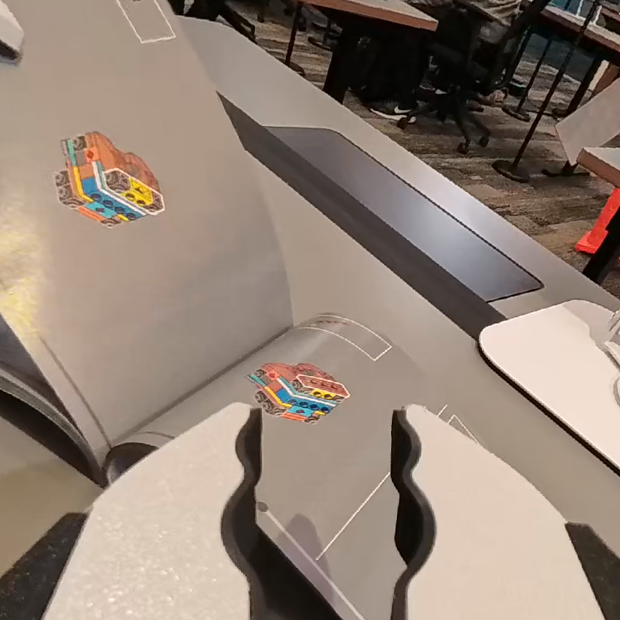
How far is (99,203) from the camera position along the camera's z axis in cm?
23.3

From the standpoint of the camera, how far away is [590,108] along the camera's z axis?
4.012 meters

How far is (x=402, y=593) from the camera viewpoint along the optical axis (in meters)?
0.075

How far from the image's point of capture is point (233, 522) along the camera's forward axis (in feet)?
0.304

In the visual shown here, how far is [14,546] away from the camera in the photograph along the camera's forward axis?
174mm

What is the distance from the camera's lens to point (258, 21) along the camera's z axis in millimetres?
5010

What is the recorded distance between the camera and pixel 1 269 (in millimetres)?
201

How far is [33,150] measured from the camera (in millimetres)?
224

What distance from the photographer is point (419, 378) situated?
0.261m
